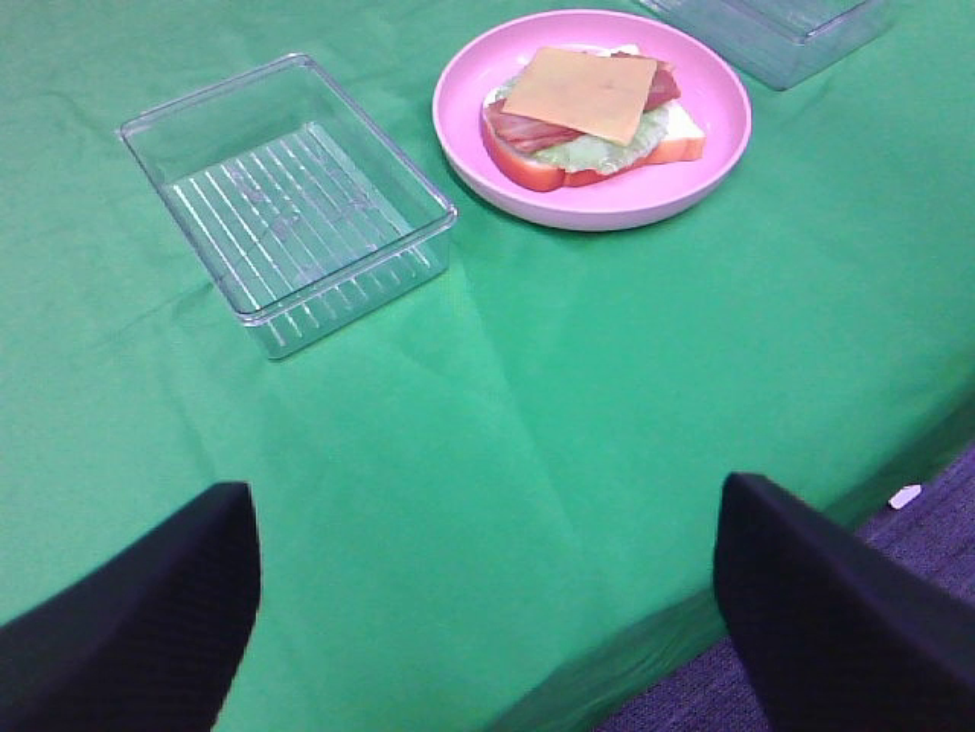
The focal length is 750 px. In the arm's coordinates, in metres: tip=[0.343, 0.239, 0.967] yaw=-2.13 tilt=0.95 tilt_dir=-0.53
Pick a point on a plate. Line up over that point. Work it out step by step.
Plate: at (642, 197)
Spot straight below the gripper: (485, 722)
Error right in the image ≈ 0.100 m
Error up in the image ≈ 0.304 m
Image right, in the arm's axes = (cos(yaw), sin(yaw)) = (cos(-2.13), sin(-2.13)) = (-0.531, -0.848)
Image up, in the arm's axes = (-sin(yaw), cos(yaw)) = (0.848, -0.531)
Move = error right × image right + error up × image up = 0.100 × (-0.531, -0.848) + 0.304 × (0.848, -0.531) = (0.205, -0.246) m
New position = tip + move = (0.343, 0.239) + (0.205, -0.246) = (0.548, -0.007) m
Length of the move = √(0.205² + (-0.246)²) = 0.320 m
Already lined up (within 0.02 m)? 0.320 ≥ 0.02, so no
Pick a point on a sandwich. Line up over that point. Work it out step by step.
Sandwich: at (584, 118)
Spot straight below the gripper: (485, 722)
Error right in the image ≈ 0.062 m
Error up in the image ≈ 0.350 m
Image right, in the arm's axes = (cos(yaw), sin(yaw)) = (cos(-2.13), sin(-2.13)) = (-0.531, -0.848)
Image up, in the arm's axes = (-sin(yaw), cos(yaw)) = (0.848, -0.531)
Move = error right × image right + error up × image up = 0.062 × (-0.531, -0.848) + 0.350 × (0.848, -0.531) = (0.264, -0.238) m
New position = tip + move = (0.343, 0.239) + (0.264, -0.238) = (0.607, 0.001) m
Length of the move = √(0.264² + (-0.238)²) = 0.355 m
Already lined up (within 0.02 m)? 0.355 ≥ 0.02, so no
